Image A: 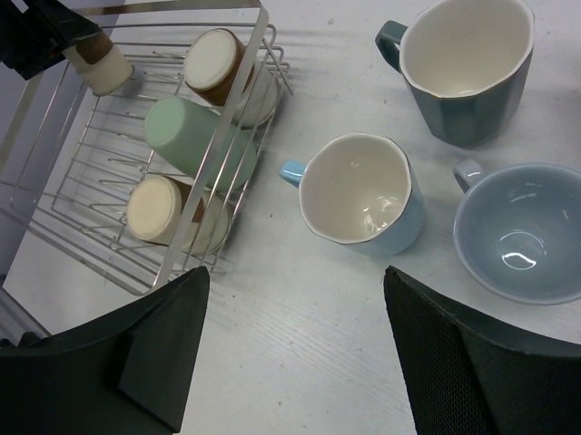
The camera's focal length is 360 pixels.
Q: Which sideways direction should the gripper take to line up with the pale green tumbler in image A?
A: Left
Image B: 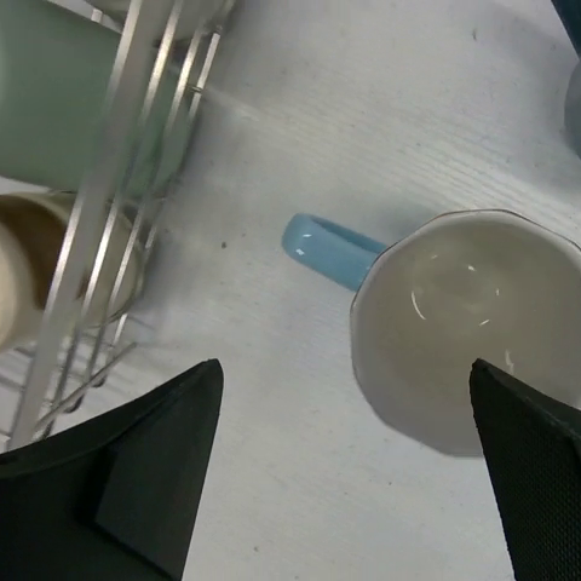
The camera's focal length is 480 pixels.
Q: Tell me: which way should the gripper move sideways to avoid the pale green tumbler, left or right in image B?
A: Right
